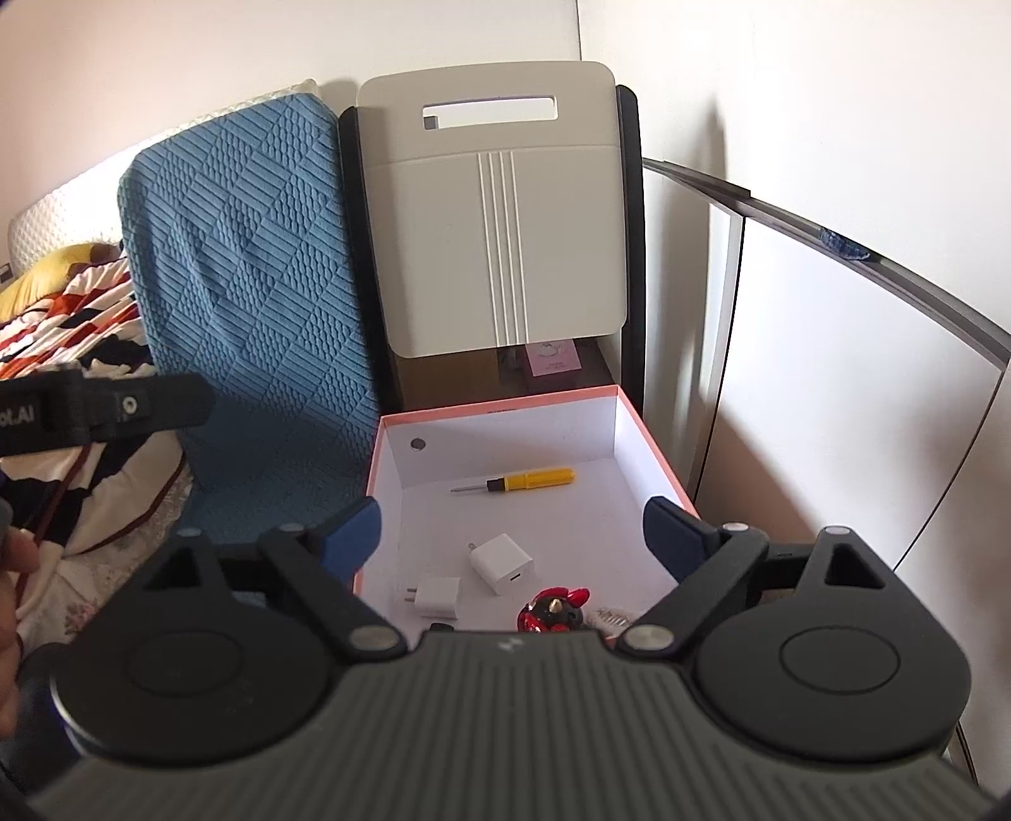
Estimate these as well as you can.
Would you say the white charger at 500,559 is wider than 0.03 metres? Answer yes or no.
Yes
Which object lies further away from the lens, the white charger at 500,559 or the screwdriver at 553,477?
screwdriver
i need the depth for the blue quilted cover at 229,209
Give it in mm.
467
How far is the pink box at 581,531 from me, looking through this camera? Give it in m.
0.532
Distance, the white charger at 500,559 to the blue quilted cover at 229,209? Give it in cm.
52.4
